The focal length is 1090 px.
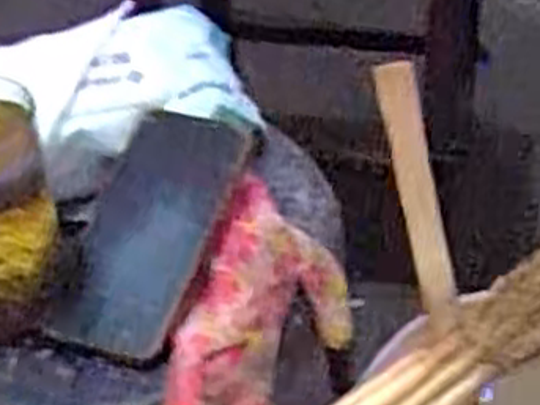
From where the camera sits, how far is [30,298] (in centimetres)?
61.5

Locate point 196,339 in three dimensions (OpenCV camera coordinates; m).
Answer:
(-0.041, 0.075, 0.595)

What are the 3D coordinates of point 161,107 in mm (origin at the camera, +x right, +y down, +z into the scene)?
(-69, -60, 699)

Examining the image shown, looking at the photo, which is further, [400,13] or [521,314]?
[400,13]

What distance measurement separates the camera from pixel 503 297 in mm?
674

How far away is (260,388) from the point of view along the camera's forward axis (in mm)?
578

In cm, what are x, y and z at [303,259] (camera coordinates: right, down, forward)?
(1.9, 3.2, 61.5)

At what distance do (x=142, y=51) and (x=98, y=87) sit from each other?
1.62 inches

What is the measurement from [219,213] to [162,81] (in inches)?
4.22

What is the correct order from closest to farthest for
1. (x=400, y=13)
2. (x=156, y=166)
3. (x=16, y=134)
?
(x=16, y=134) < (x=156, y=166) < (x=400, y=13)

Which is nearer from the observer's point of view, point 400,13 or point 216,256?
point 216,256

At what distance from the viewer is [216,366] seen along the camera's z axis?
1.898 ft

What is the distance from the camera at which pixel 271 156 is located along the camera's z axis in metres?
0.719

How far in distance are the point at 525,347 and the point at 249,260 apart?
172 mm

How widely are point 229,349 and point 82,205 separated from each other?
15.8 cm

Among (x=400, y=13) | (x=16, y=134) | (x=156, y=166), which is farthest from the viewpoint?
(x=400, y=13)

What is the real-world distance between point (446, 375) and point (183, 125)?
0.222 meters

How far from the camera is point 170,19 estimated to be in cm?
74.8

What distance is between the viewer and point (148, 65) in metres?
0.712

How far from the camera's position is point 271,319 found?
60.5 centimetres

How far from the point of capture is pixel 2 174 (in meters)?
0.613

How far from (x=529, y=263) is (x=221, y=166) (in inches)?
7.95

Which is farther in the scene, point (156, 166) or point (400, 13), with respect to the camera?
point (400, 13)
